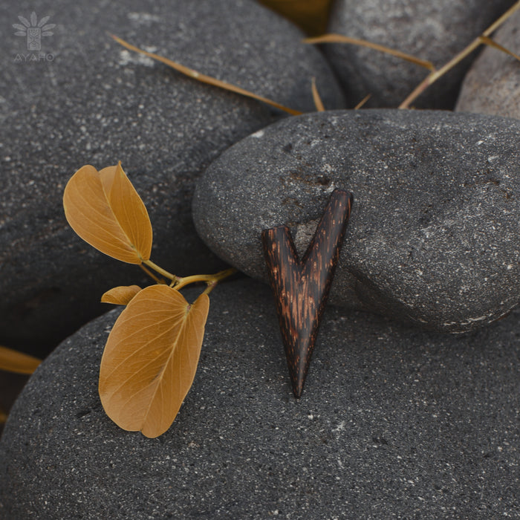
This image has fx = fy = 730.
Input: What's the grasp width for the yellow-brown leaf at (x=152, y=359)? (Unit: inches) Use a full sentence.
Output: Side to side, the width of the yellow-brown leaf at (x=152, y=359) is about 1.5 in.
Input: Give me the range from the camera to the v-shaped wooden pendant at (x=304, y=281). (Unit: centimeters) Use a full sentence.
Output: The camera sees the v-shaped wooden pendant at (x=304, y=281) at a depth of 31.7 cm.
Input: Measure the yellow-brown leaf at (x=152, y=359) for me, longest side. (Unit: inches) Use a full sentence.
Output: Based on the photo, the length of the yellow-brown leaf at (x=152, y=359) is estimated at 2.4 in.
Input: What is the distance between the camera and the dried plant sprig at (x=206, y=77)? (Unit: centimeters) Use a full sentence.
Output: Seen from the camera, the dried plant sprig at (x=206, y=77) lies at a depth of 38.5 cm.
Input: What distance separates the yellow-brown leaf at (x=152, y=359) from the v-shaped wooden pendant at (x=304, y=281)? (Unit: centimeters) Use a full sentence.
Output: Going straight from the yellow-brown leaf at (x=152, y=359) to the v-shaped wooden pendant at (x=304, y=281) covers 7.3 cm.
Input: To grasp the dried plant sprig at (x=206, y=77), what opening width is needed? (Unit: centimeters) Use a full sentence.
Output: A gripper closing on the dried plant sprig at (x=206, y=77) needs an opening of about 0.3 cm.
